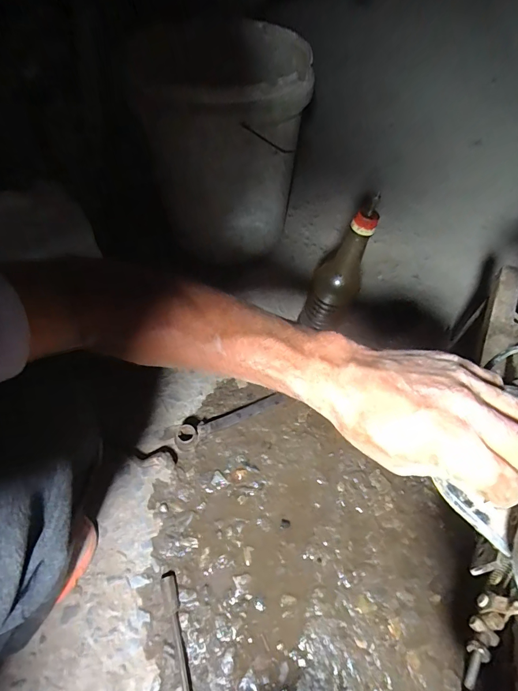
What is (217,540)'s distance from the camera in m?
0.55

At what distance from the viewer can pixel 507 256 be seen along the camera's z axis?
92.1 centimetres

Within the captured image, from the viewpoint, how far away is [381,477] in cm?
60.5

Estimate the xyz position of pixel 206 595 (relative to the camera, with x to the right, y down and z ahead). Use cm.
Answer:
(-7.2, 34.3, 50.7)

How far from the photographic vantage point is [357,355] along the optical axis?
26.4 centimetres

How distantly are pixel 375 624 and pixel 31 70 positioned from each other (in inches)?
35.93

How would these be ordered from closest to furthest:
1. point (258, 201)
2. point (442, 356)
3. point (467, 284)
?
point (442, 356) → point (258, 201) → point (467, 284)

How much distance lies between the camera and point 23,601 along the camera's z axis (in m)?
0.28

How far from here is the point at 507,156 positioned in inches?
55.24

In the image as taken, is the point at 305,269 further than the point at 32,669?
Yes

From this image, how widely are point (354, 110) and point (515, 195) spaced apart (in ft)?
2.05

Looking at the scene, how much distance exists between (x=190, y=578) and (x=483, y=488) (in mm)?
447

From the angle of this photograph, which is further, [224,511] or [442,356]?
[224,511]

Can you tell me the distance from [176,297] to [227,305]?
0.04m

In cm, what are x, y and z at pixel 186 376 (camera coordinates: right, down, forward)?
(-13.6, 5.7, 68.7)

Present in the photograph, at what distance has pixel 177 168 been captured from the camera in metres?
0.74

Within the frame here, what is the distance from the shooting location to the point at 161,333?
284 millimetres

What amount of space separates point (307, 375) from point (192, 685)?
0.46 meters

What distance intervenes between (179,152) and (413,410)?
2.165 feet

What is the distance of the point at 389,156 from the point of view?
1154 mm

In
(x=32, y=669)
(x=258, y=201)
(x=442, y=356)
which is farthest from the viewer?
(x=258, y=201)

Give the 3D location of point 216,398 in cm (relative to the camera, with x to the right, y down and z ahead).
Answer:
(-7.7, 9.6, 66.8)

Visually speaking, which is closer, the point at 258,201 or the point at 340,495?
the point at 340,495
